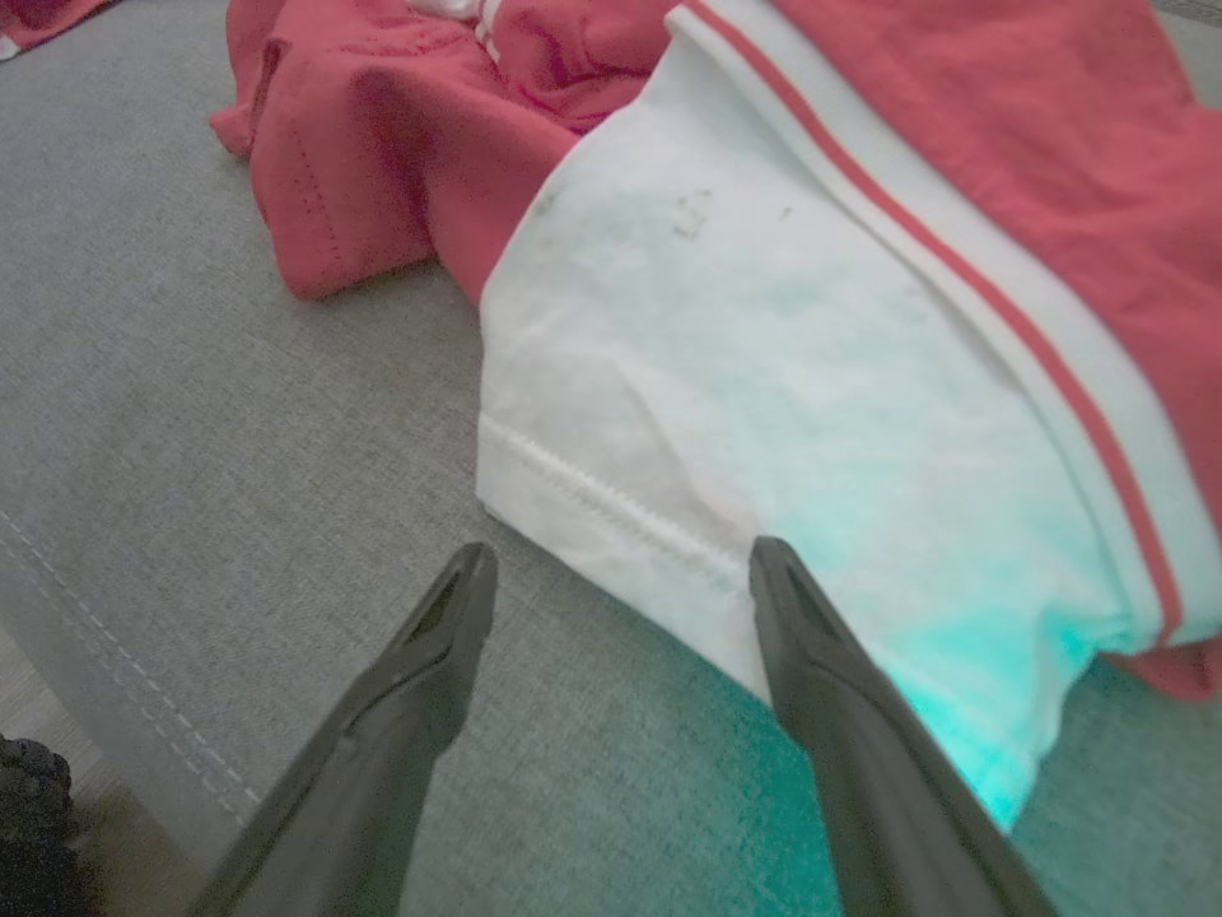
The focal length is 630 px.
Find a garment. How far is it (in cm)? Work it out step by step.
Location: (801, 361)
Opposite edges: (481, 411), (1178, 412)
Size in the image = sqrt((1178 - 481)**2 + (412 - 411)**2) = 697 px
Physical size ~ 12.2 cm
Depth = focal length * physical size / size in the image = 630 * 12.2 / 697 = 11.0 cm
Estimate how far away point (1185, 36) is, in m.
0.242
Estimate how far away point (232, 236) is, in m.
0.192
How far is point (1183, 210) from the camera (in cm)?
10.3
